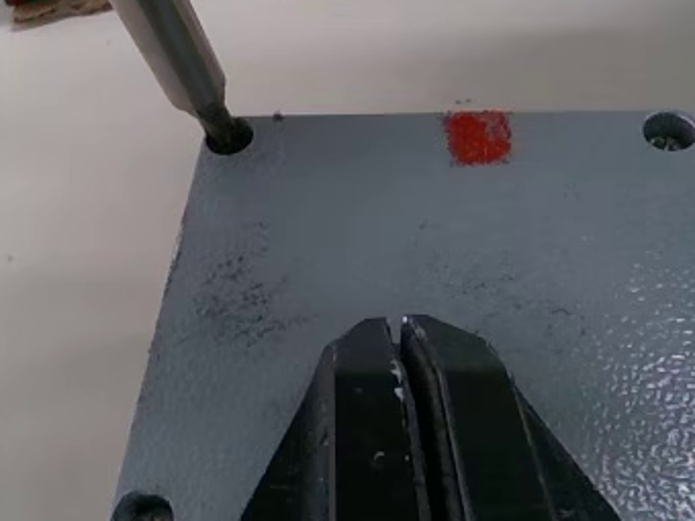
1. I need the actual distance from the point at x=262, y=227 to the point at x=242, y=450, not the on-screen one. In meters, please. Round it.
0.03
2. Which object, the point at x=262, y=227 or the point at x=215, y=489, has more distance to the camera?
point at x=262, y=227
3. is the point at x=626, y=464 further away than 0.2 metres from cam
No
